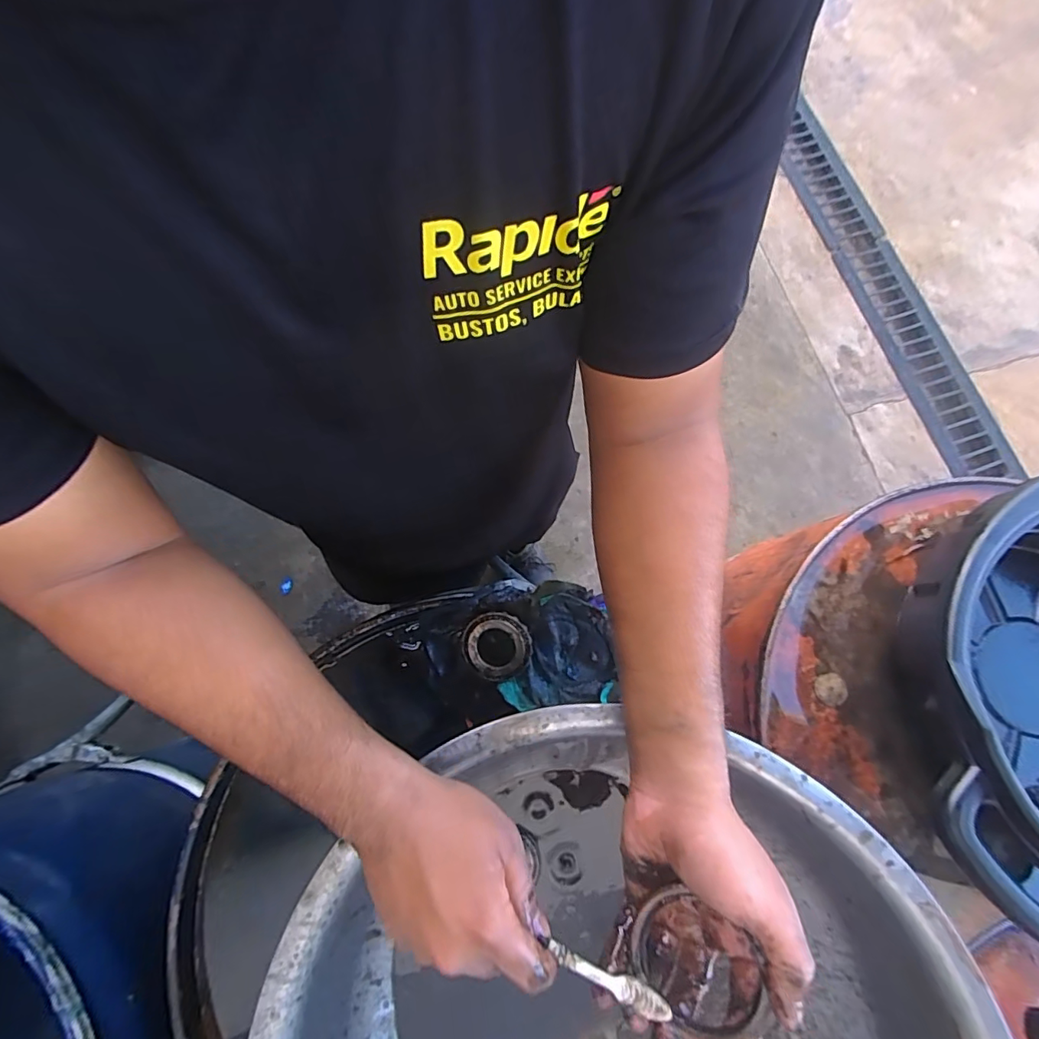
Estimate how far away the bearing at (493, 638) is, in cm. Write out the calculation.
Edges: (495, 612), (496, 682)
Actual span ≈ 7.2 cm
Span in pixels = √((496 - 495)² + (682 - 612)²) = 70 px
Focal length ≈ 490 px
Distance from the camera = focal length × actual span / span in pixels = 490 × 7.2 / 70 = 50.4 cm
